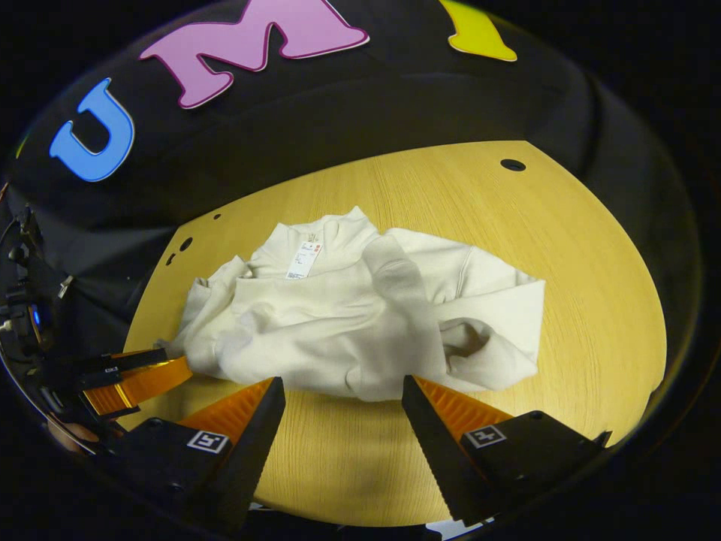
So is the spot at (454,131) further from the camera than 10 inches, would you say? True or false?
True
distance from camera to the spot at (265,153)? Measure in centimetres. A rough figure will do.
45 centimetres
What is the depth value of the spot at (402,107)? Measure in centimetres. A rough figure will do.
37 centimetres
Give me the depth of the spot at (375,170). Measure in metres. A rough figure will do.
0.49 metres
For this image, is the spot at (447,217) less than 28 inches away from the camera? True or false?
True
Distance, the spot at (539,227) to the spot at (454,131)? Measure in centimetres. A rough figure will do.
33 centimetres
